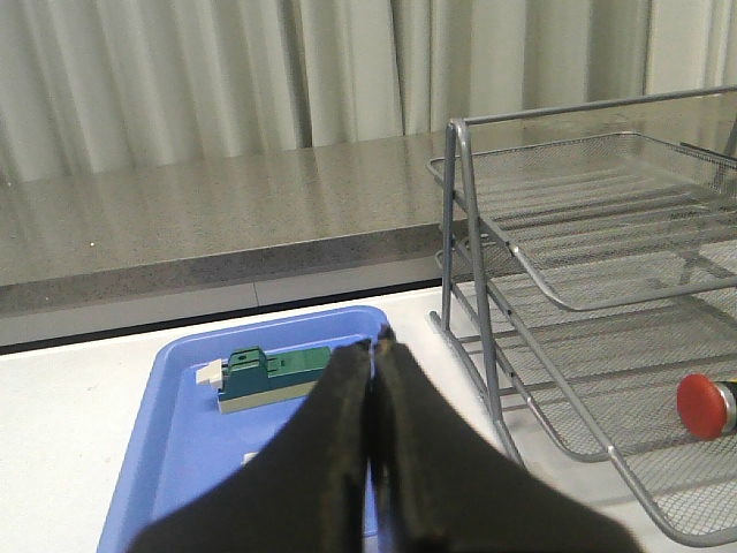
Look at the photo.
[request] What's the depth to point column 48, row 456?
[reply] The depth is 0.536 m.
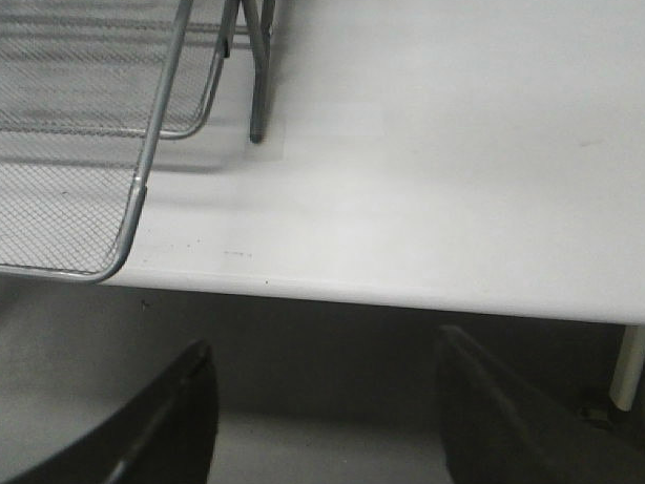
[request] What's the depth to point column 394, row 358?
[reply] The depth is 1.056 m.
